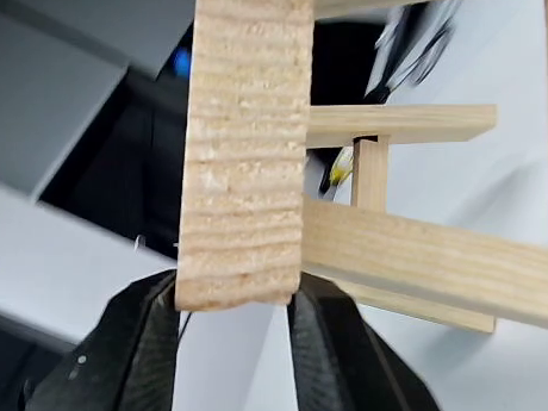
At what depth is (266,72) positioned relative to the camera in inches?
3.94

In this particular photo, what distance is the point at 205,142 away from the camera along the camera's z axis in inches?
3.63

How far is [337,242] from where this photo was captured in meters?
0.105

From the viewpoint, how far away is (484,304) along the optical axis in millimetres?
102

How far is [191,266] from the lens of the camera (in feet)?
0.271

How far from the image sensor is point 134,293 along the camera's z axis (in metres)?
0.076

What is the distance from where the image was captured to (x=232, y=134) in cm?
9.4

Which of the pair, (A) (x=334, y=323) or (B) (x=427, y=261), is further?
(B) (x=427, y=261)

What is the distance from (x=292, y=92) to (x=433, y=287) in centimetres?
6.5

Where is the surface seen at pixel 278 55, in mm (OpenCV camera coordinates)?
(1, -39, 102)

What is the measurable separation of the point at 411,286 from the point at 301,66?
6.8 centimetres

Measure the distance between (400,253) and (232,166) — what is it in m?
0.054

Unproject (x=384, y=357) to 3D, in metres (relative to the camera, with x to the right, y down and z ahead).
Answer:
(0.020, 0.027, 0.063)

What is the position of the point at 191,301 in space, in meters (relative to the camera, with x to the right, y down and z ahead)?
(-0.019, 0.022, 0.080)

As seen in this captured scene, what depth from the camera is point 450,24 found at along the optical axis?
0.733 meters

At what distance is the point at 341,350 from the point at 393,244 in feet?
0.166

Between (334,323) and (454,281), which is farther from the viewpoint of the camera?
(454,281)

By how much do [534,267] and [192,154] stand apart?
0.097m

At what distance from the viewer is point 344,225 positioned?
10.6cm

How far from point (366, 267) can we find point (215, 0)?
82mm
